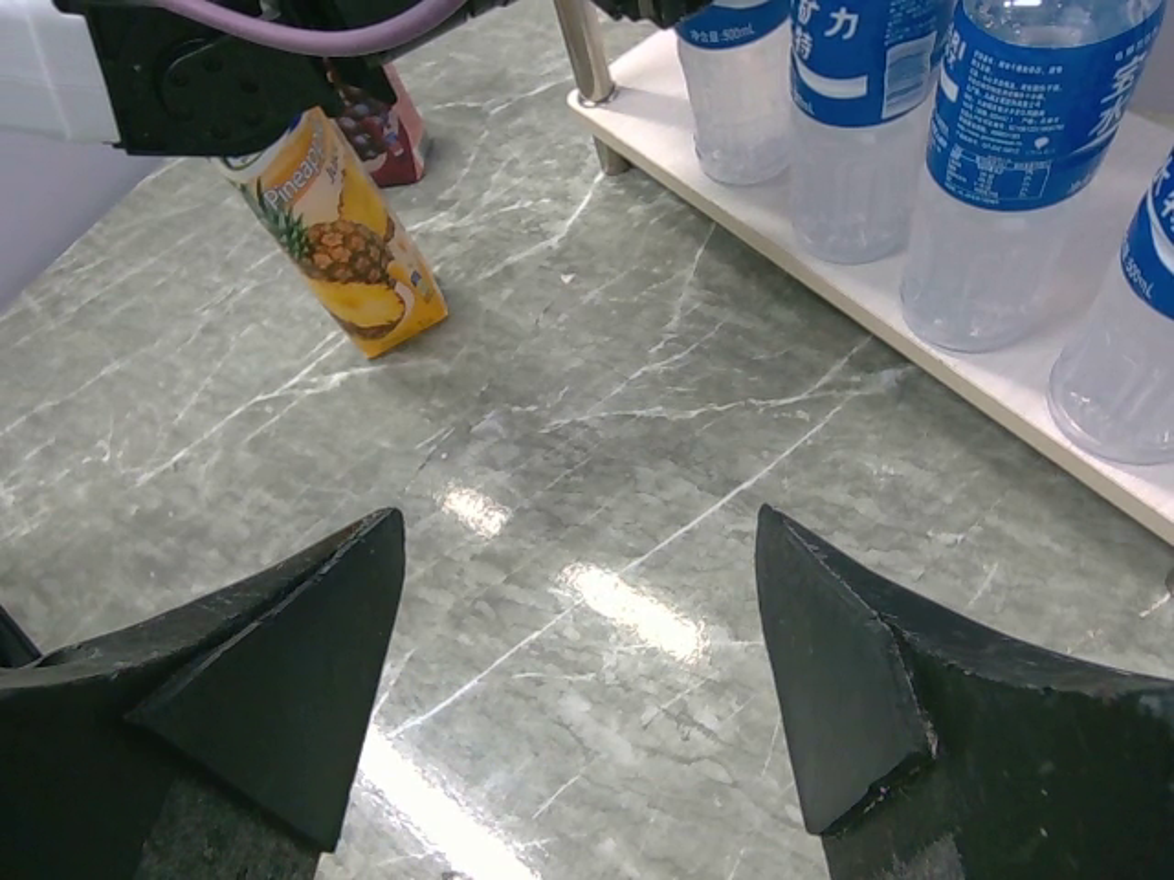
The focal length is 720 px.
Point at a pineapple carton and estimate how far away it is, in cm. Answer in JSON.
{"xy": [307, 187], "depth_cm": 41.0}
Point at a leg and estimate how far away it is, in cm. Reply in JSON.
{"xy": [597, 81], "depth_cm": 50.2}
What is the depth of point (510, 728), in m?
0.385
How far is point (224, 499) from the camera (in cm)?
50.5
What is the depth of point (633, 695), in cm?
37.9
